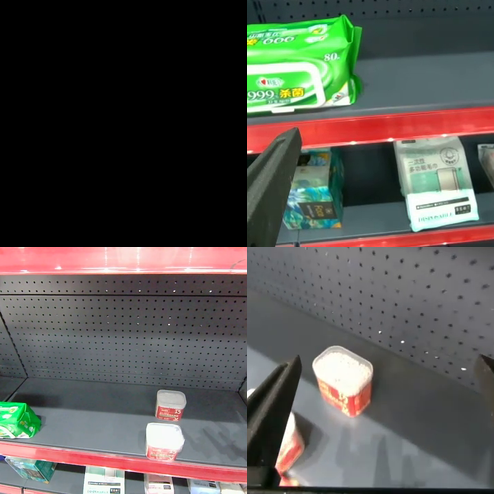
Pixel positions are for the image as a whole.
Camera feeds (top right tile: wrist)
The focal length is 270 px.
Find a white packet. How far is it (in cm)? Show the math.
Pixel: (436, 183)
Opposite edges: (401, 187), (469, 174)
Apparent size = sqrt((469 - 401)^2 + (187 - 174)^2) = 69 px
Actual size ≈ 18.1 cm
Depth = focal length * actual size / apparent size = 270 * 18.1 / 69 = 70.8 cm
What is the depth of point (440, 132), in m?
0.383
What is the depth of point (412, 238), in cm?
69.7
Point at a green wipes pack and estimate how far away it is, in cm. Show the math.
Pixel: (271, 59)
Opposite edges: (261, 24), (268, 112)
Apparent size = sqrt((268 - 261)^2 + (112 - 24)^2) = 88 px
Actual size ≈ 10.8 cm
Depth = focal length * actual size / apparent size = 270 * 10.8 / 88 = 33.1 cm
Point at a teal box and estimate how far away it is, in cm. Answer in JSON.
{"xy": [314, 192], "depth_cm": 56.5}
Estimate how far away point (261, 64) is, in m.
0.304
